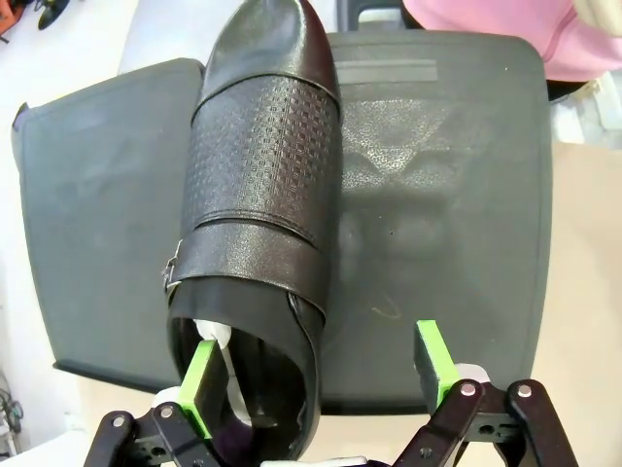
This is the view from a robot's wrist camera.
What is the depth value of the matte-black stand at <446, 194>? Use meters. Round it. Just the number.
0.19
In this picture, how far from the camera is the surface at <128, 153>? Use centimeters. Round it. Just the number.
22
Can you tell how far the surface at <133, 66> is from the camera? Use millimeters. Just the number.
1446
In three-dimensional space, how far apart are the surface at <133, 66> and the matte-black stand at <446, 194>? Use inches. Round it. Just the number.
70
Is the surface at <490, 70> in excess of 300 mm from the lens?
no
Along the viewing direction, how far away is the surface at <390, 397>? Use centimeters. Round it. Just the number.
22
